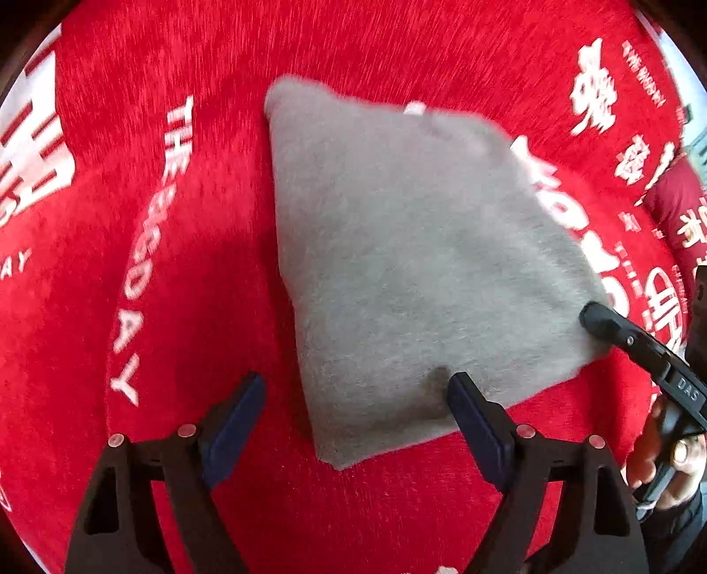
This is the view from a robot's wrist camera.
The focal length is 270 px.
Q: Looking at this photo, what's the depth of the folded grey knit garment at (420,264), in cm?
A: 13.5
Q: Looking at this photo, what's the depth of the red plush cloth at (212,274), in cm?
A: 16.4
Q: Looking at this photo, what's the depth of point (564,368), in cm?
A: 13.8
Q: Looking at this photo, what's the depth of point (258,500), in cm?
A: 11.1
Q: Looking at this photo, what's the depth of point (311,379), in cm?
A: 12.0
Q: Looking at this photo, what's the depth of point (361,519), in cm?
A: 11.1
